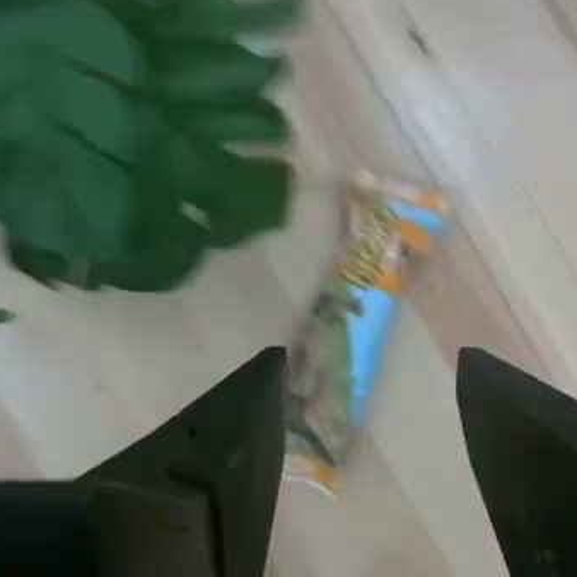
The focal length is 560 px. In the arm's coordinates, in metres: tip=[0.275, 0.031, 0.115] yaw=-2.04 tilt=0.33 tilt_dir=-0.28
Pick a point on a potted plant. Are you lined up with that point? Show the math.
Potted plant: pixel (58, 108)
Going straight down, the gripper lands at: (368, 309)
Offset right in the image ~ -0.063 m
Offset up in the image ~ 0.052 m
Image right, in the arm's axes = (cos(yaw), sin(yaw)) = (cos(-2.04), sin(-2.04)) = (-0.452, -0.892)
Image up, in the arm's axes = (-sin(yaw), cos(yaw)) = (0.892, -0.452)
Move = offset right * image right + offset up * image up = -0.063 * (-0.452, -0.892) + 0.052 * (0.892, -0.452) = (0.075, 0.033) m
Goal = tip + move = (0.275, 0.031) + (0.075, 0.033) = (0.350, 0.064) m
Length of the move = sqrt(0.075**2 + 0.033**2) = 0.082 m
Lined up (within 0.02 m)? 0.082 >= 0.02, so no
